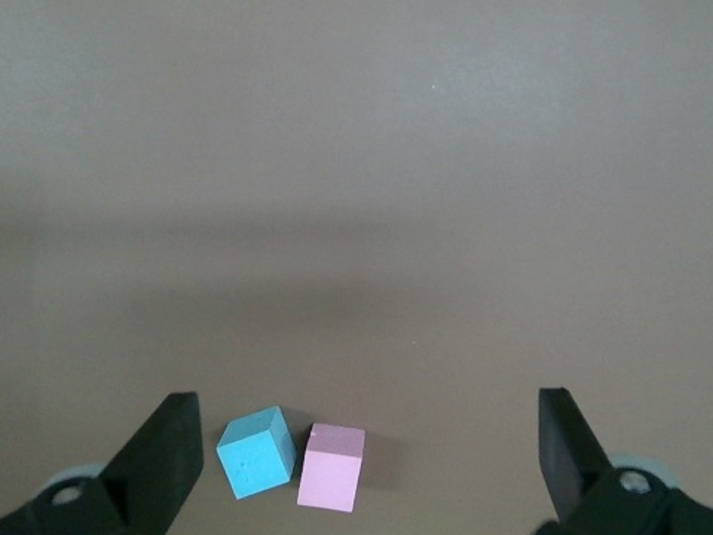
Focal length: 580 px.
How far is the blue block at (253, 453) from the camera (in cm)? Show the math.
True span ~ 7.5 cm
Endpoints: (221, 464), (292, 441)
Span in pixels = sqrt((292 - 221)**2 + (464 - 441)**2) = 75 px
Distance = focal length * true span / span in pixels = 580 * 7.5 / 75 = 58.0 cm
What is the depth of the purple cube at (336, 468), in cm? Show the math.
True span ~ 5.9 cm
Endpoints: (303, 462), (359, 472)
Span in pixels = sqrt((359 - 303)**2 + (472 - 462)**2) = 57 px
Distance = focal length * true span / span in pixels = 580 * 5.9 / 57 = 60.0 cm
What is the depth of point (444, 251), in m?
0.63
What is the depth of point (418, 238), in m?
0.63
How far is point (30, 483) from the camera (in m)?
0.65
